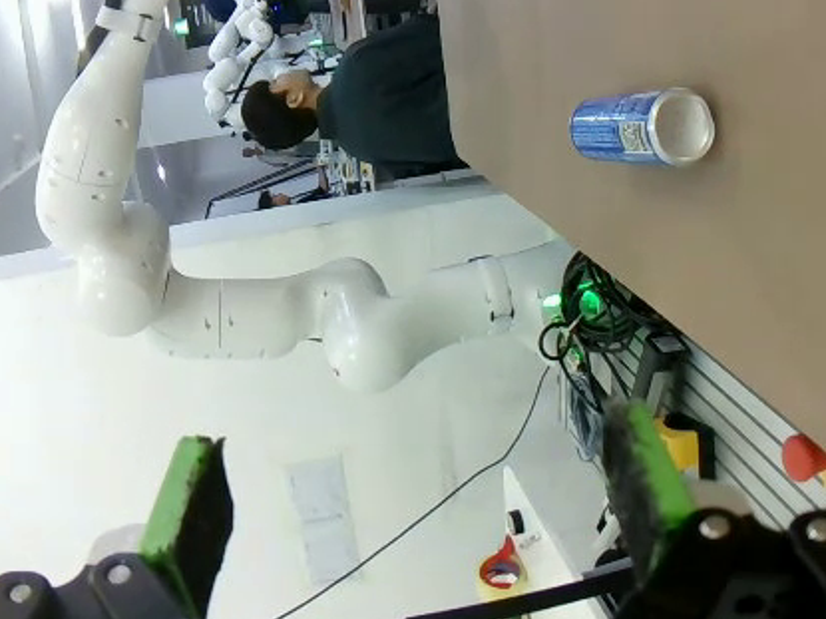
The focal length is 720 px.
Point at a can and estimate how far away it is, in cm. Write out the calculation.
Pixel: (665, 126)
Edges: (641, 94), (641, 162)
Size in the image = 162 - 94 = 68 px
Actual size ≈ 4.6 cm
Distance from the camera = focal length × actual size / size in the image = 720 × 4.6 / 68 = 48.7 cm
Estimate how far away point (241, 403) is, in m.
2.046
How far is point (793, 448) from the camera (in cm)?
46.9
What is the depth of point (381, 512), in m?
2.304
